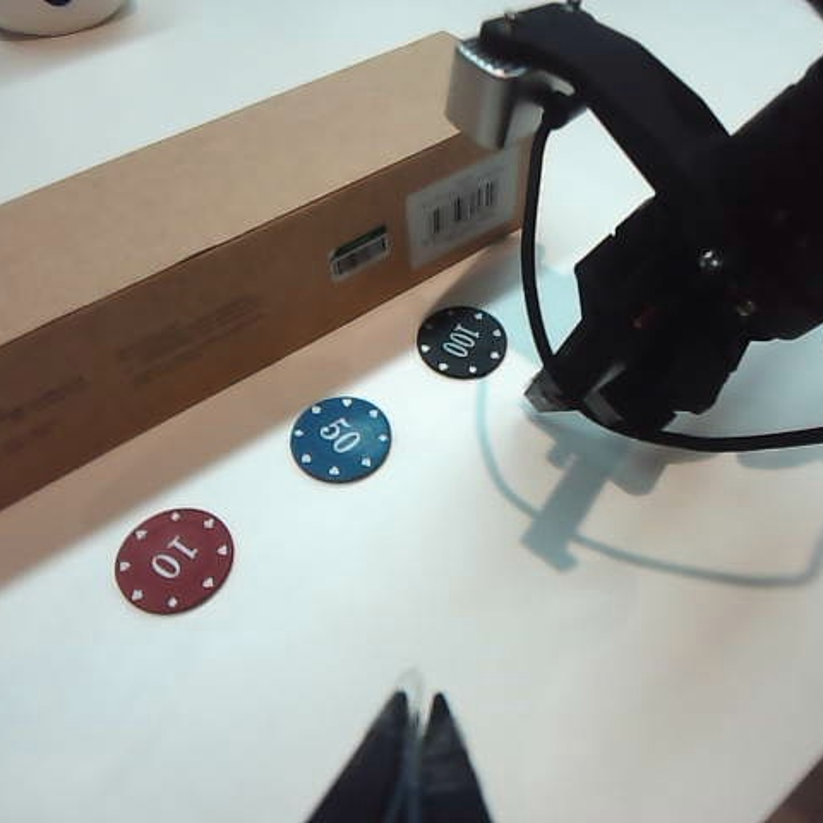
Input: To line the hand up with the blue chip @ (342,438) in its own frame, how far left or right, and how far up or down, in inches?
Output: Left 2.0 inches, then down 3.0 inches
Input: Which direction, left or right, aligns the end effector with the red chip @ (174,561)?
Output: Left
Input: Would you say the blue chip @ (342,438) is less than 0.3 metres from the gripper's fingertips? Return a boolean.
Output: True
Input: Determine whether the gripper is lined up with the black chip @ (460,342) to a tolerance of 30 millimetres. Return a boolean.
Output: False
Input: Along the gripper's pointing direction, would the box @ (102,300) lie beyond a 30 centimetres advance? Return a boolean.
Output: False
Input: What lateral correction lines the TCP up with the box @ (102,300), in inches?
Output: Left 4.6 inches
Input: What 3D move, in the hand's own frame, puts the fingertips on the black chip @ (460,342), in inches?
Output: Left 0.3 inches, then down 2.2 inches, then forward 9.5 inches
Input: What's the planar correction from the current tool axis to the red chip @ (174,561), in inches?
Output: Left 4.0 inches, then down 3.8 inches
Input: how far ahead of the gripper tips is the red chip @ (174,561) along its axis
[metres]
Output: Approximately 0.145 metres
